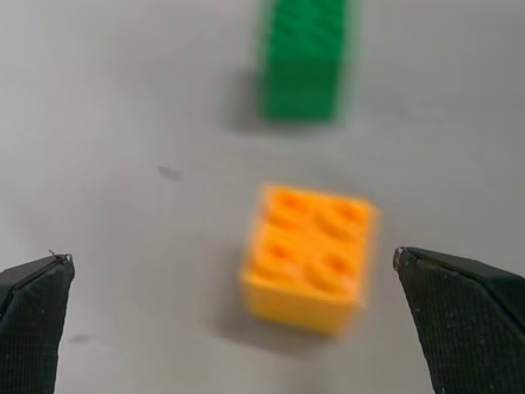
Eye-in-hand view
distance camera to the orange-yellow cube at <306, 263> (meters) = 0.13
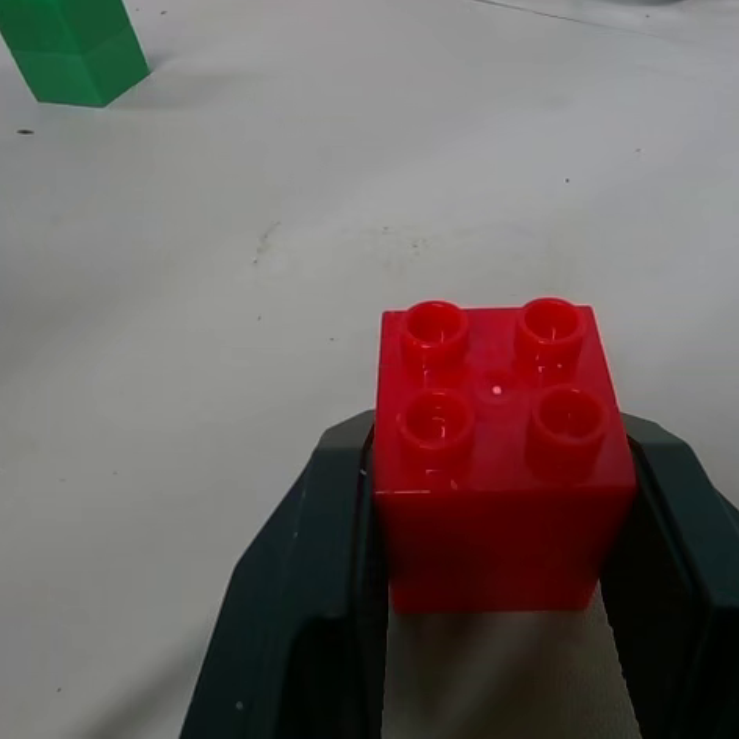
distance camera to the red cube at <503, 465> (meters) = 0.07
